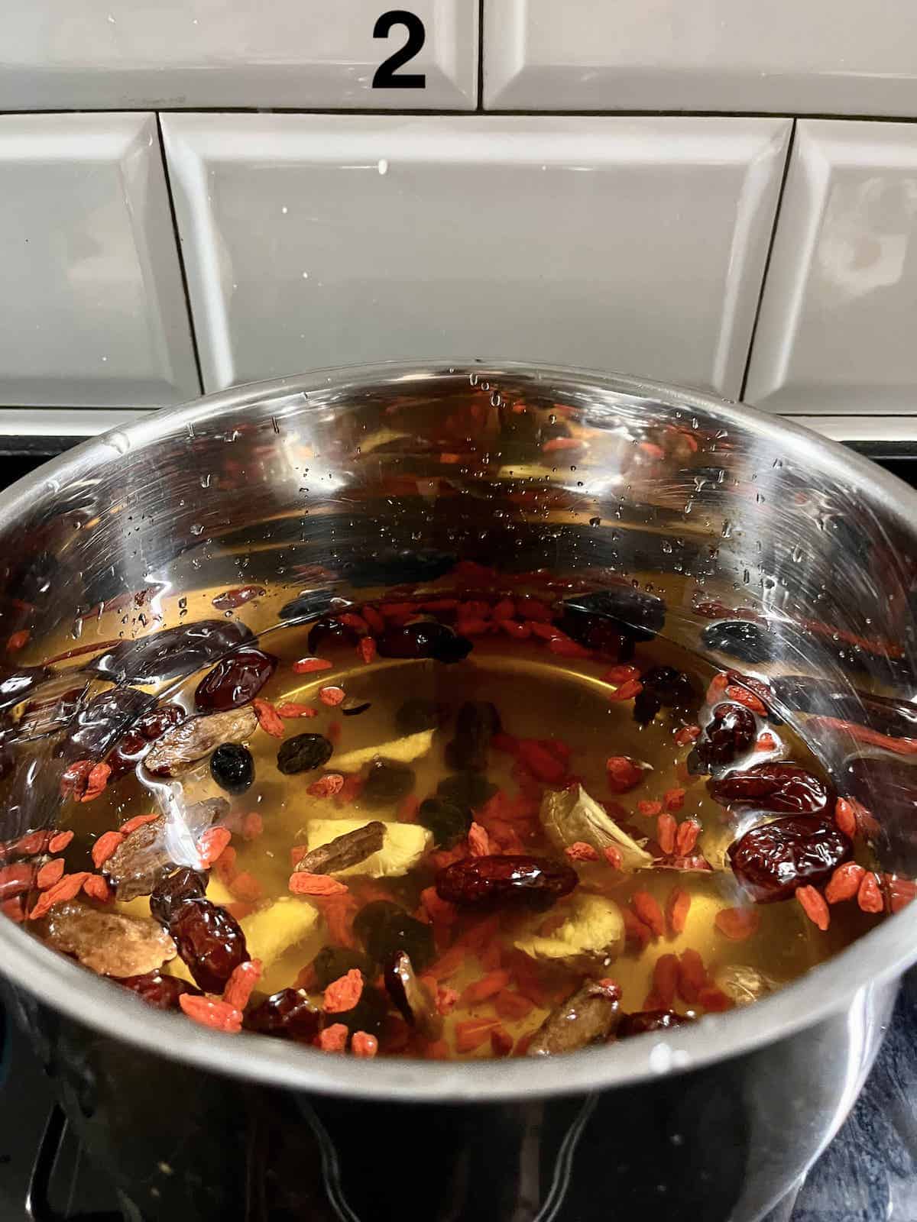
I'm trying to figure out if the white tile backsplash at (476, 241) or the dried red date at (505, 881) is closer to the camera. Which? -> The dried red date
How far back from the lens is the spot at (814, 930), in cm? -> 40.5 cm
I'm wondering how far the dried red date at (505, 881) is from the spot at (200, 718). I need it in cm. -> 11.4 cm
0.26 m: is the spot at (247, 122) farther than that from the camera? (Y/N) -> Y
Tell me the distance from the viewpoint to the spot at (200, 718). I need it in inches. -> 18.2 in
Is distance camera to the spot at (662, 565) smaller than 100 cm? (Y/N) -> Y
